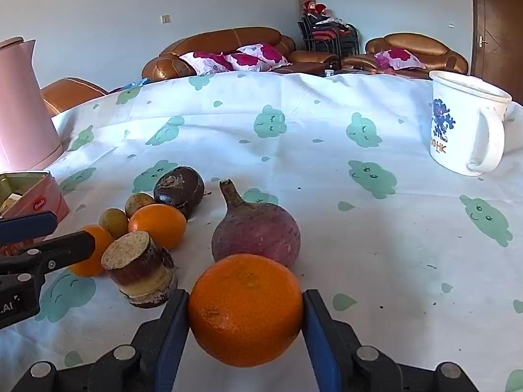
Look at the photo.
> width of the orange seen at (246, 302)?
42 mm
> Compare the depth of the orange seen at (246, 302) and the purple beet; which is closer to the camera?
The orange
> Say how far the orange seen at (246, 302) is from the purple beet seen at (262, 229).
53 mm
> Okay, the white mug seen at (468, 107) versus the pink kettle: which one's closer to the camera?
The white mug
